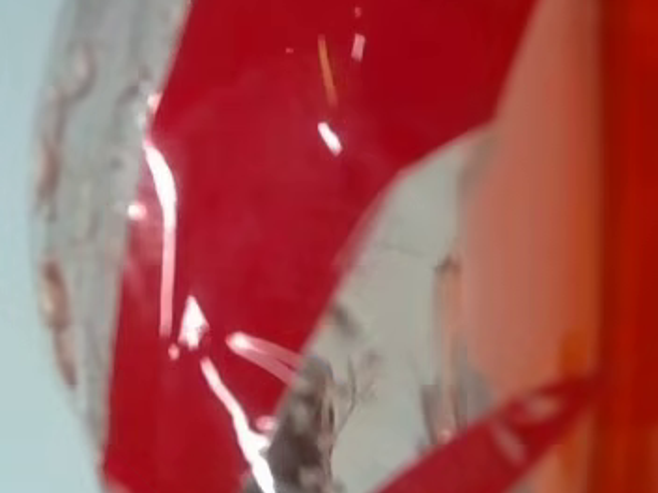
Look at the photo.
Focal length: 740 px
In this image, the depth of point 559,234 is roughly 0.19m.
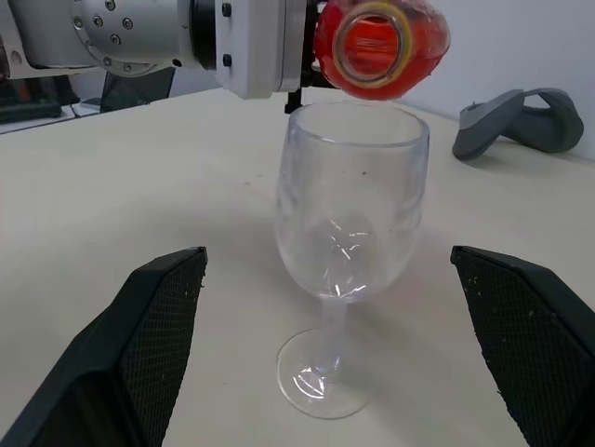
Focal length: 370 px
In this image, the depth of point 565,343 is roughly 0.06m.
